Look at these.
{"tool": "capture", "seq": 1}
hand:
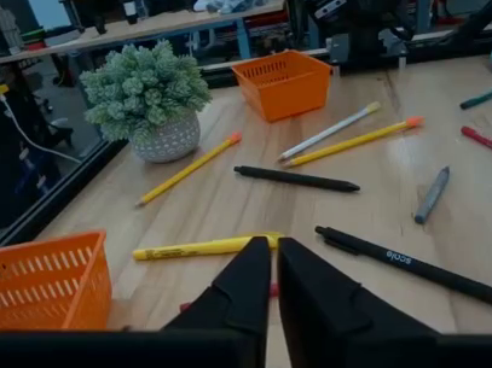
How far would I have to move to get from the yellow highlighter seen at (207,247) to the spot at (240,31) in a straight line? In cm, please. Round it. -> 220
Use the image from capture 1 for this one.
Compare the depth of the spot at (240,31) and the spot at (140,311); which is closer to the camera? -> spot at (140,311)
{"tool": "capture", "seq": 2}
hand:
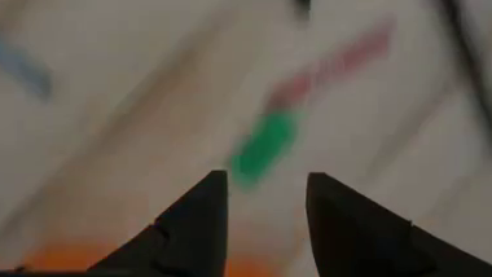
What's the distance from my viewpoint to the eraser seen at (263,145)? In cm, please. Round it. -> 25
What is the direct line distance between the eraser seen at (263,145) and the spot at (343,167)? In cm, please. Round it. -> 5
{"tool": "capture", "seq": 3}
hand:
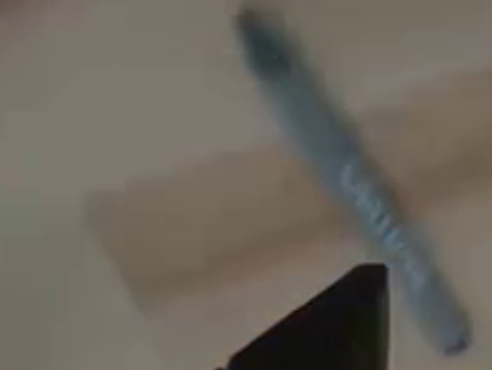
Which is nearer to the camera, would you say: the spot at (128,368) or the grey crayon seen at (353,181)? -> grey crayon seen at (353,181)
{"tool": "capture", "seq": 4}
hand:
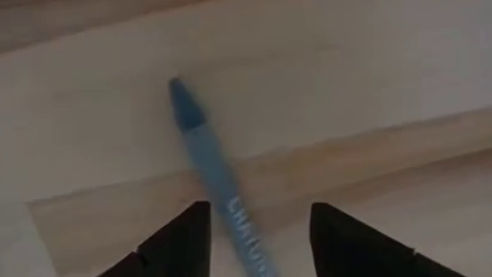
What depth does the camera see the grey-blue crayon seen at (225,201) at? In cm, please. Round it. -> 12
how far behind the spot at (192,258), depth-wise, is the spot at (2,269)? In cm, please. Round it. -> 5
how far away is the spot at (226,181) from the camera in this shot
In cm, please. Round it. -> 12
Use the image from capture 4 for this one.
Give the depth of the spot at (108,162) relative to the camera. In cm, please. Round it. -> 11
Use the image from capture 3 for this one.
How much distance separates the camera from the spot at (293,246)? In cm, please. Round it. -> 18
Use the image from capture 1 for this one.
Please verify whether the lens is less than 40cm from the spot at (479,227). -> Yes.
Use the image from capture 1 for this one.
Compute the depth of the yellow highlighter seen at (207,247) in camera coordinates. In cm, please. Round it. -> 33
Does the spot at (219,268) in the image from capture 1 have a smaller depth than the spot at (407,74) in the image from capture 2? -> No.
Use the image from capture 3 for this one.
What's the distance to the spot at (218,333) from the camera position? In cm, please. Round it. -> 20
